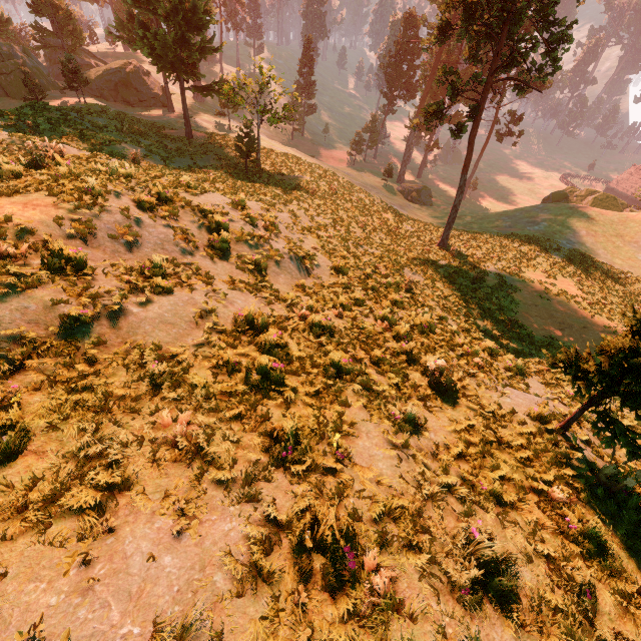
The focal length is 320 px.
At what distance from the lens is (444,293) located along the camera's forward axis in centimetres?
1623

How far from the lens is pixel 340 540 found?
10.2 ft

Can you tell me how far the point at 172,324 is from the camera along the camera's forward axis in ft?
19.0

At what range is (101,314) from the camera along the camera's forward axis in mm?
5203

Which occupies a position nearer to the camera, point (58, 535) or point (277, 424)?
point (58, 535)

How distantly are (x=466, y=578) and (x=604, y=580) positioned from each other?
2.18m

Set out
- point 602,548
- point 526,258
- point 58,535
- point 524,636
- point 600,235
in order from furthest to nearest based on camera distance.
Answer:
1. point 600,235
2. point 526,258
3. point 602,548
4. point 524,636
5. point 58,535

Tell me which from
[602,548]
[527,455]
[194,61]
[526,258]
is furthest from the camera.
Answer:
[194,61]

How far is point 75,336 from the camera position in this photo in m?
4.80

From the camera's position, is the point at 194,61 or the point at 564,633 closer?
the point at 564,633

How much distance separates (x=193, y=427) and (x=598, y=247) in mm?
41710

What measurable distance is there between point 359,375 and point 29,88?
143ft

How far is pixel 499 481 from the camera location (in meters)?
4.95

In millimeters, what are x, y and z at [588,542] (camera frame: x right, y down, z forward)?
(3566, 2953, 4266)

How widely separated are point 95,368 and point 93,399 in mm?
595

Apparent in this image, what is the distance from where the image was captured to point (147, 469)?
367 cm

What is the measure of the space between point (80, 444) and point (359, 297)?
8.24 meters

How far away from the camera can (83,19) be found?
2854 inches

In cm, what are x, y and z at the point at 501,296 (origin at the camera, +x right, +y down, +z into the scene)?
(1069, -139, 1895)

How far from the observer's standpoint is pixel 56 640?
2.15 m

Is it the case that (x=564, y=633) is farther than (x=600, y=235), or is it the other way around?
(x=600, y=235)

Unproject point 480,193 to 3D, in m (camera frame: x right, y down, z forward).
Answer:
(33.24, -26.36, 66.69)

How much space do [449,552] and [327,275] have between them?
32.1 feet
